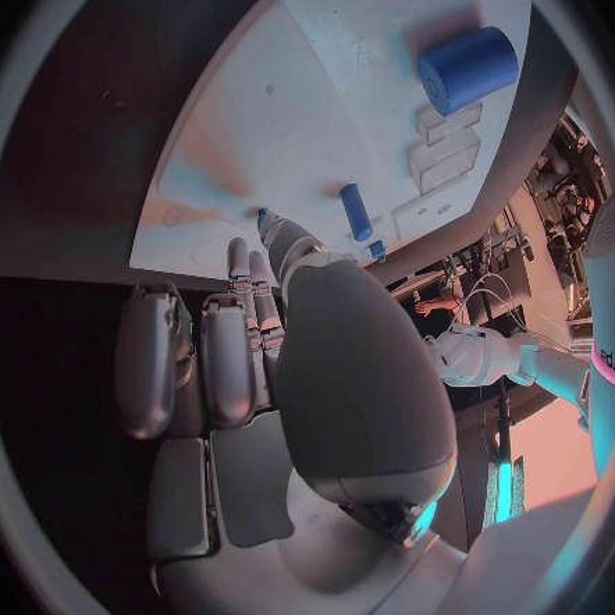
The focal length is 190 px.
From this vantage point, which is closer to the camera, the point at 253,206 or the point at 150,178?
the point at 150,178

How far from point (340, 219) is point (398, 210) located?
0.273ft

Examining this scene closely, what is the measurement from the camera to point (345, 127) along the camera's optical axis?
104 mm

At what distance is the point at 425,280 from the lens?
5.380 feet

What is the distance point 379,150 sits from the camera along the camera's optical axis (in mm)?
127

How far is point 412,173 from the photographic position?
0.151 meters

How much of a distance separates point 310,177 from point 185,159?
3.75 inches

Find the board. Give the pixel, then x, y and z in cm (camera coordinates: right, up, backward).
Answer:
(298,103), at (-0.5, 9.4, -8.3)

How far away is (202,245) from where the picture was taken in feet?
0.565

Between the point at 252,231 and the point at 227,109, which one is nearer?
the point at 227,109

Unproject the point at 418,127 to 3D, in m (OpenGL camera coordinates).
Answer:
(0.089, 0.114, -0.107)

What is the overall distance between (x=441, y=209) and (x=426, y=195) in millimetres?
72

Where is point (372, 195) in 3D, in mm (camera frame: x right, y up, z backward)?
(70, 96, -180)

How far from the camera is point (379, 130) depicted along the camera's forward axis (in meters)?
0.109

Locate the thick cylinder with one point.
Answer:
(466, 68)

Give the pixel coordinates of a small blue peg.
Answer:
[262, 217]

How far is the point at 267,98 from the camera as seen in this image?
0.075 meters

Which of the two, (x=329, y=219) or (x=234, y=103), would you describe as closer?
(x=234, y=103)

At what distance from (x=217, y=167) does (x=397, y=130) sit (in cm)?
13.5

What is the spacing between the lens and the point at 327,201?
172mm
